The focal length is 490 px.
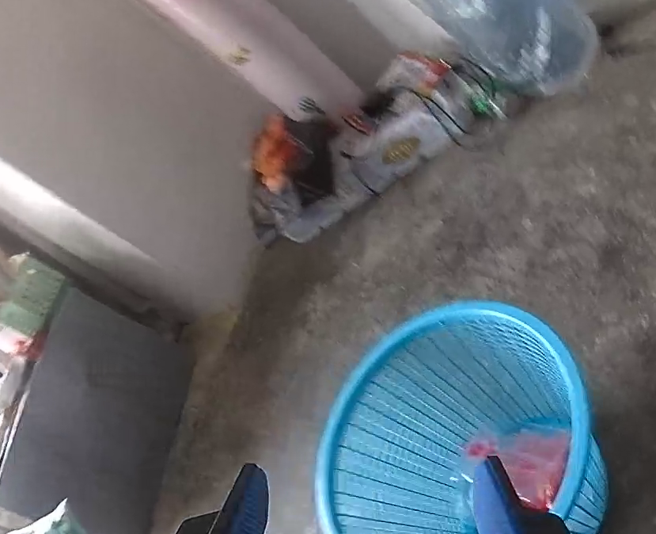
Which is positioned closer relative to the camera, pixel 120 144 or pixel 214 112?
pixel 120 144

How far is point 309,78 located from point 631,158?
73.7 centimetres

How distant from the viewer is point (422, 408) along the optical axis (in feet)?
1.567

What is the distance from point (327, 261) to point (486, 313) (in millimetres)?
696

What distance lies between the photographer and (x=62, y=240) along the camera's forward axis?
1184 mm

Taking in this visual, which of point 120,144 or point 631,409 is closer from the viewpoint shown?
point 631,409

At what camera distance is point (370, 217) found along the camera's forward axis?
3.390ft

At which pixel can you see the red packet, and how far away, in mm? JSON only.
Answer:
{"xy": [534, 458], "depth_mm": 445}

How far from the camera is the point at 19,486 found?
86.4 cm

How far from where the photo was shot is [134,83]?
3.942ft

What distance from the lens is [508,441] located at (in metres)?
0.489

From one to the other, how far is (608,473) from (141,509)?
1.073m

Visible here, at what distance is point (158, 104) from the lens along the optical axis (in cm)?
123.9

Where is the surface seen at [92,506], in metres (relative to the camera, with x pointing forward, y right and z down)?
(0.970, -0.582, 0.544)

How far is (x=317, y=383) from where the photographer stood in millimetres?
860

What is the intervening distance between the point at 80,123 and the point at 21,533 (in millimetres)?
939

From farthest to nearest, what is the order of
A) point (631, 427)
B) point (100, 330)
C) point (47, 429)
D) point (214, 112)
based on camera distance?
point (214, 112)
point (100, 330)
point (47, 429)
point (631, 427)

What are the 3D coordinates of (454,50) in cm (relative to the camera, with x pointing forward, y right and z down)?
(103.9, 28.1, -51.8)
